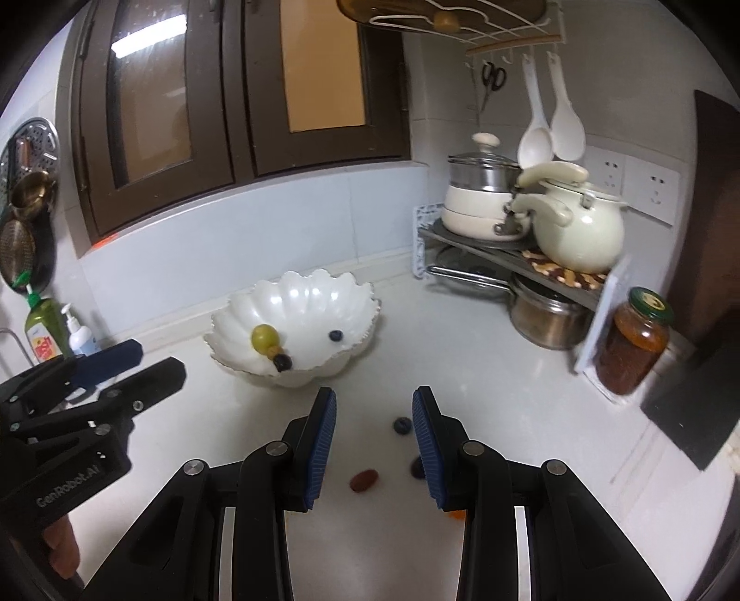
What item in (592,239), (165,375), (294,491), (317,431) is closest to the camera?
(294,491)

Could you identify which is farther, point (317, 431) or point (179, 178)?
point (179, 178)

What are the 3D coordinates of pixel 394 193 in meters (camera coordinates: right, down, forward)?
(0.043, -0.266, 0.565)

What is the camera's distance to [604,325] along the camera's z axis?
0.30 meters

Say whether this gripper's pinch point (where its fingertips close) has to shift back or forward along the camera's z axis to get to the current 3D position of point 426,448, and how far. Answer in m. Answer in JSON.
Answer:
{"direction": "back", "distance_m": 0.039}

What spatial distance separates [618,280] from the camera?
250 millimetres

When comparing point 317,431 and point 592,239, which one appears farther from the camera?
point 592,239

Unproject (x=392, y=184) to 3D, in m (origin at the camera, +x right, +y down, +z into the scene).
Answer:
(0.039, -0.281, 0.554)

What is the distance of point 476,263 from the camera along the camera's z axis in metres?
0.63

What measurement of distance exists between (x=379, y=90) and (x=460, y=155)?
0.871 ft

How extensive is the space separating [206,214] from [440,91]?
1.794 ft

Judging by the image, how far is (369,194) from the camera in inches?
21.45

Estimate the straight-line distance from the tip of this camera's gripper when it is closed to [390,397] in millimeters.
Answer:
248

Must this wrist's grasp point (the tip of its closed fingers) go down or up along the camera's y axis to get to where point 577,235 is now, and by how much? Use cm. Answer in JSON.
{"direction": "up", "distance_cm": 15.1}

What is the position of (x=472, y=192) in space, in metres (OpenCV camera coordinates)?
(0.165, -0.212, 0.426)

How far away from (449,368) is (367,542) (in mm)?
265

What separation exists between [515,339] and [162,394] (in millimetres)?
478

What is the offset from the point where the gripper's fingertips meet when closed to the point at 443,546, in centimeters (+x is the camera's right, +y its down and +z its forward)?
(6.5, 17.9, 7.0)

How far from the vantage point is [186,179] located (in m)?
0.43

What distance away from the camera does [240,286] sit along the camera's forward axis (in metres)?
0.53

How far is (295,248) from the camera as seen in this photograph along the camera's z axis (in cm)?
54.1

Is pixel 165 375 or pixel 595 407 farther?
pixel 595 407

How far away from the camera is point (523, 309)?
425 mm

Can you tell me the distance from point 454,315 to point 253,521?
19.69 inches

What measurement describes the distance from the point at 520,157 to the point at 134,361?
0.56m

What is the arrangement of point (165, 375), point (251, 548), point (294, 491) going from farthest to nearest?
point (165, 375), point (294, 491), point (251, 548)

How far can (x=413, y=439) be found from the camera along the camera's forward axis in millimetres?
310
